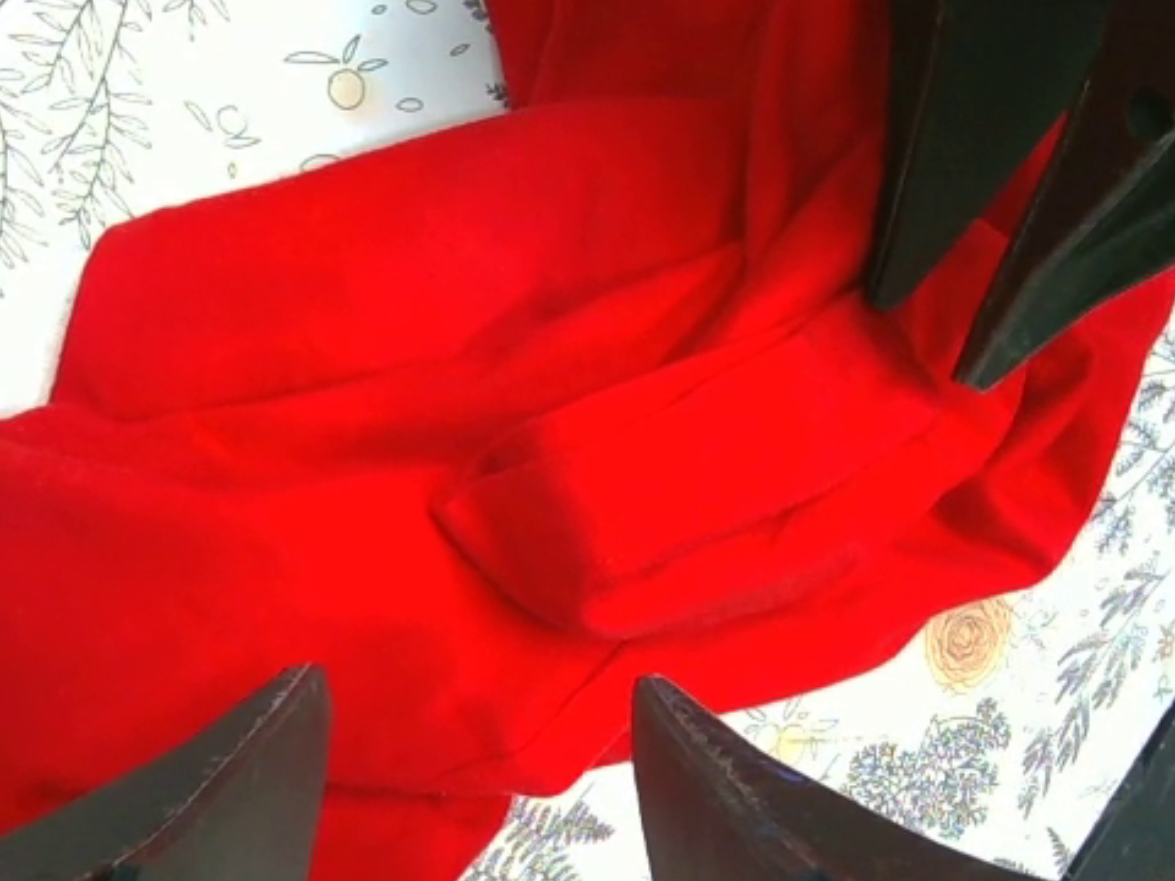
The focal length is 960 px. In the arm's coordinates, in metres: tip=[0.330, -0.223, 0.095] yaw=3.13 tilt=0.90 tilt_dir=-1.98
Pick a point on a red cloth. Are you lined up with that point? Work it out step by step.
Red cloth: at (517, 412)
Spot straight below the gripper: (399, 663)
Offset right in the image ≈ 0.030 m
Offset up in the image ≈ 0.049 m
Image right, in the arm's axes = (cos(yaw), sin(yaw)) = (cos(3.13), sin(3.13)) = (-1.000, 0.012)
Image up, in the arm's axes = (-sin(yaw), cos(yaw)) = (-0.012, -1.000)
Move = offset right · image right + offset up · image up = 0.030 · (-1.000, 0.012) + 0.049 · (-0.012, -1.000) = (-0.031, -0.049) m
Goal = tip + move = (0.330, -0.223) + (-0.031, -0.049) = (0.299, -0.272) m
Distance to move = √((-0.031)² + (-0.049)²) = 0.058 m
Lined up (within 0.02 m)? 0.058 ≥ 0.02, so no
